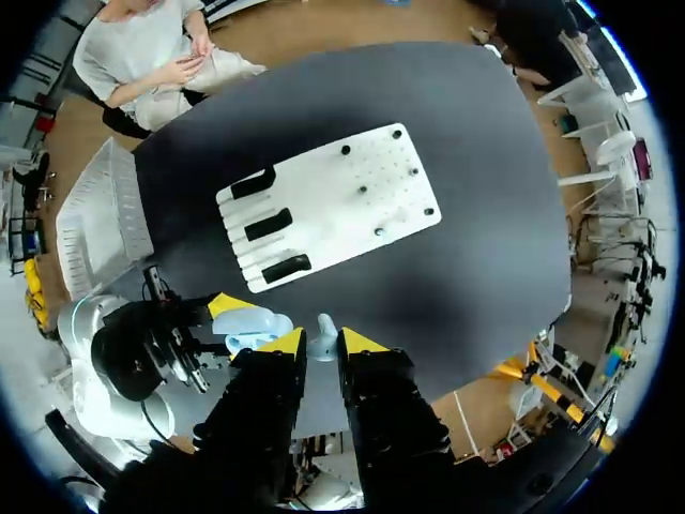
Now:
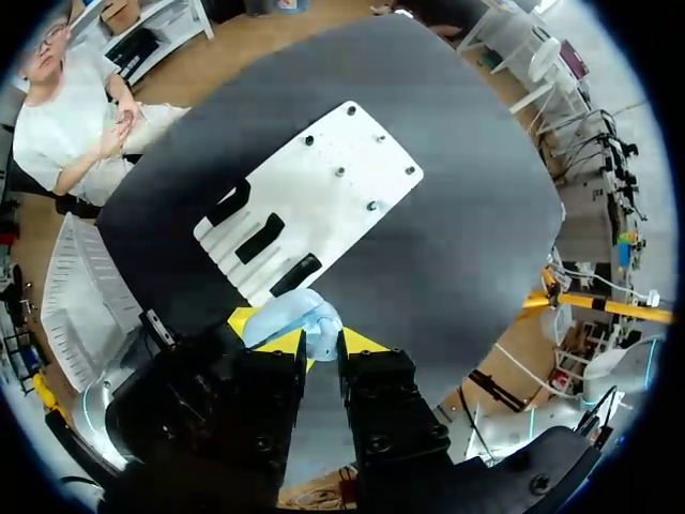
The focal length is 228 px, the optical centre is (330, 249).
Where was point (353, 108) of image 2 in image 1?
[399, 133]
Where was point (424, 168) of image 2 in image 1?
[444, 214]
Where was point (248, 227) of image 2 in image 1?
[263, 210]
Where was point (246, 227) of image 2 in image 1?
[261, 209]
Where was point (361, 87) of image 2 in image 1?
[417, 112]
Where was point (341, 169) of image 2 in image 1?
[364, 188]
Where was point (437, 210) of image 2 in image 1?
[439, 257]
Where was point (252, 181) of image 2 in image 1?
[278, 171]
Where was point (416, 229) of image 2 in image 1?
[412, 267]
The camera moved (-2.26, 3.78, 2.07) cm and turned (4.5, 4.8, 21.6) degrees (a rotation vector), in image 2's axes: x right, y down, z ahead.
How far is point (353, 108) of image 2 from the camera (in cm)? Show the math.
Same point in image 1: (399, 133)
Lens distortion: too large to triangulate
Depth by eye ≈ 28.2 cm
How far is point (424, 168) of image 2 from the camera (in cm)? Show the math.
Same point in image 1: (444, 214)
Lens distortion: too large to triangulate
Depth by eye ≈ 30.4 cm
